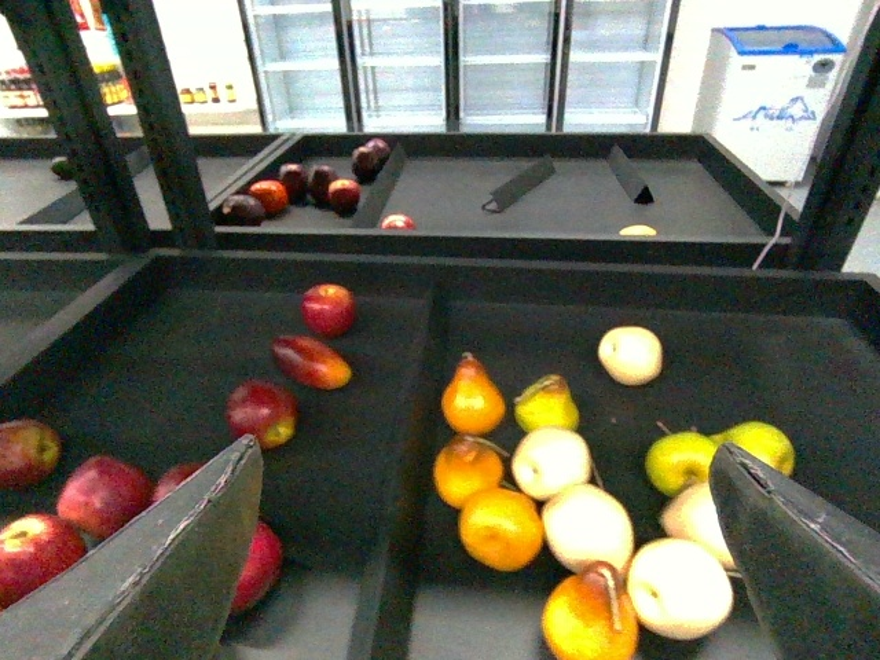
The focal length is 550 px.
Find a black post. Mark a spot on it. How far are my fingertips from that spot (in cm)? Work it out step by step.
Where the fingertips would meet: at (483, 459), depth ≈ 10.0 cm
Black post: at (44, 26), depth ≈ 79.0 cm
Ahead = object depth - fingertip depth = 79.0 - 10.0 = 69.0 cm
Right of the fingertips ≈ -58.3 cm
Down from the fingertips ≈ -47.3 cm
Straight-line distance = √(ahead² + right² + down²) = √(69.0² + (-58.3)² + (-47.3)²) = 102.0 cm
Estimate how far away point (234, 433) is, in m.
0.680
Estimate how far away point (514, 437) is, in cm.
67.1
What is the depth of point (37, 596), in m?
0.062
